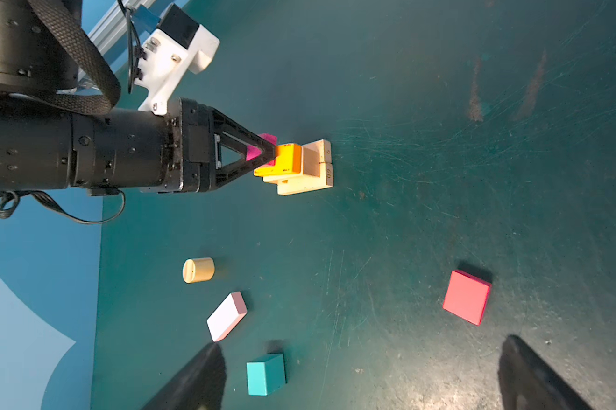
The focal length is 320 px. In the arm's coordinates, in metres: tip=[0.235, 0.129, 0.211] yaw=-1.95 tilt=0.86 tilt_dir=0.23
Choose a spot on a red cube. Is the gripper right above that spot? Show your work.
Red cube: pixel (467, 288)
Going straight down, the gripper lands at: (482, 288)
Gap right in the picture ≈ -0.012 m
Gap up in the picture ≈ 0.000 m
Picture right, in the arm's axes = (cos(yaw), sin(yaw)) = (cos(-1.95), sin(-1.95)) = (-0.370, -0.929)
Picture up, in the arm's axes = (-sin(yaw), cos(yaw)) = (0.929, -0.370)
Move = gap right × picture right + gap up × picture up = -0.012 × (-0.370, -0.929) + 0.000 × (0.929, -0.370) = (0.004, 0.011) m
Goal = tip + move = (0.235, 0.129) + (0.004, 0.011) = (0.239, 0.140) m
Length of the move = √(0.004² + 0.011²) = 0.012 m
Lined up (within 0.02 m)? 0.012 < 0.02, so yes
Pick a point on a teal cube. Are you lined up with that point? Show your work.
Teal cube: pixel (265, 368)
Going straight down, the gripper lands at: (482, 288)
Gap right in the picture ≈ -0.228 m
Gap up in the picture ≈ -0.090 m
Picture right, in the arm's axes = (cos(yaw), sin(yaw)) = (cos(-1.95), sin(-1.95)) = (-0.370, -0.929)
Picture up, in the arm's axes = (-sin(yaw), cos(yaw)) = (0.929, -0.370)
Move = gap right × picture right + gap up × picture up = -0.228 × (-0.370, -0.929) + (-0.090) × (0.929, -0.370) = (0.001, 0.245) m
Goal = tip + move = (0.235, 0.129) + (0.001, 0.245) = (0.236, 0.374) m
Length of the move = √(0.001² + 0.245²) = 0.245 m
Lined up (within 0.02 m)? 0.245 ≥ 0.02, so no
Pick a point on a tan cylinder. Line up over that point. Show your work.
Tan cylinder: pixel (199, 267)
Going straight down, the gripper lands at: (482, 288)
Gap right in the picture ≈ -0.370 m
Gap up in the picture ≈ 0.007 m
Picture right, in the arm's axes = (cos(yaw), sin(yaw)) = (cos(-1.95), sin(-1.95)) = (-0.370, -0.929)
Picture up, in the arm's axes = (-sin(yaw), cos(yaw)) = (0.929, -0.370)
Move = gap right × picture right + gap up × picture up = -0.370 × (-0.370, -0.929) + 0.007 × (0.929, -0.370) = (0.143, 0.341) m
Goal = tip + move = (0.235, 0.129) + (0.143, 0.341) = (0.378, 0.470) m
Length of the move = √(0.143² + 0.341²) = 0.370 m
Lined up before moving (within 0.02 m)? 0.370 ≥ 0.02, so no
